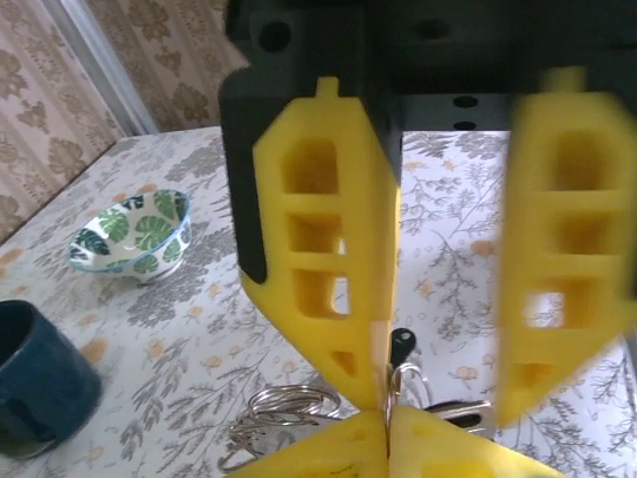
<question>Tell the distance of the fingers tips to the blue mug.</question>
<answer>Roughly 329 millimeters.</answer>
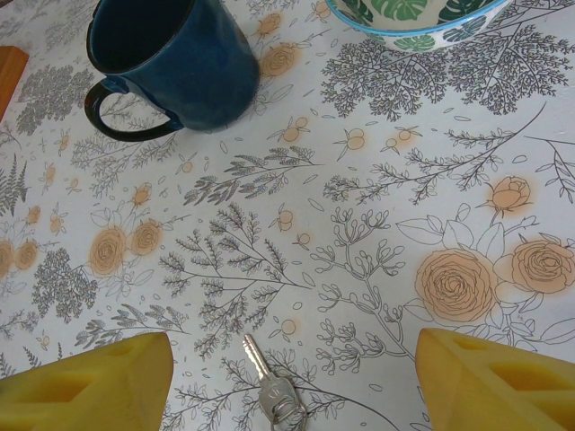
<question>Tell the distance of the fingers tips to the silver key at pixel [280, 403].</question>
<answer>Roughly 130 millimeters.</answer>
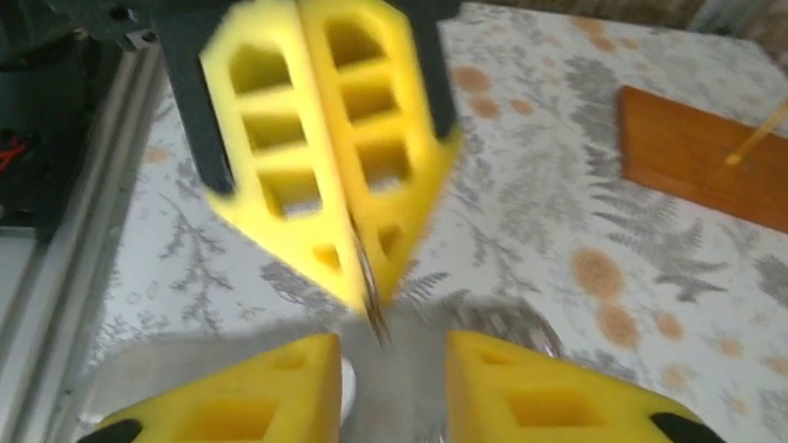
<question>Tell the distance of the fingers tips to the metal plate at pixel [394, 436].</question>
<answer>Roughly 220 millimeters.</answer>
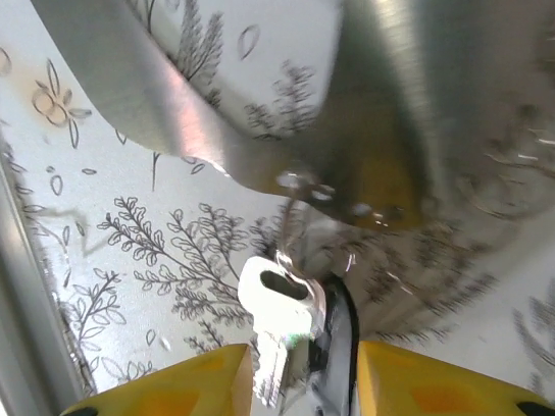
<question>Tell the distance of the fingers tips to the silver key at pixel [285, 304].</question>
<answer>Roughly 16 millimeters.</answer>
